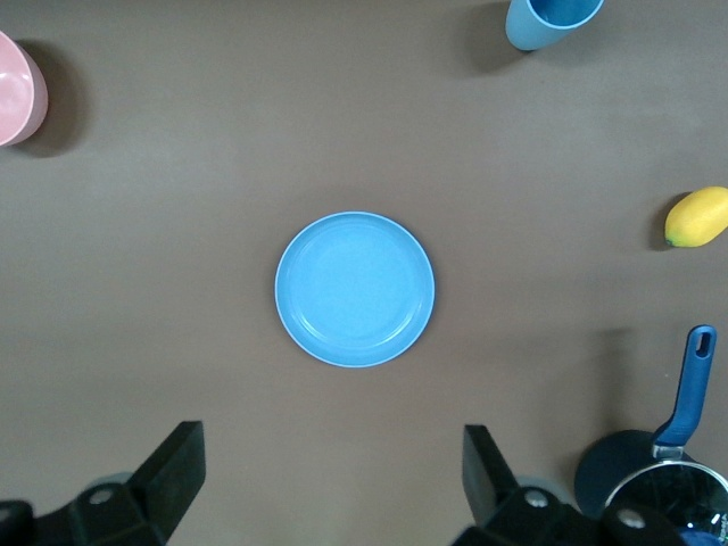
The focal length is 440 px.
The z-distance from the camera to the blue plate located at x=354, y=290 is 0.560m.
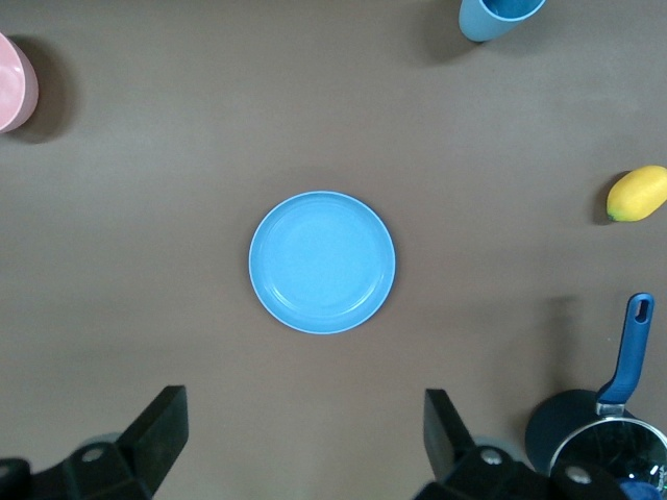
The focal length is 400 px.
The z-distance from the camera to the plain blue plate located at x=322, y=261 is 0.559m.
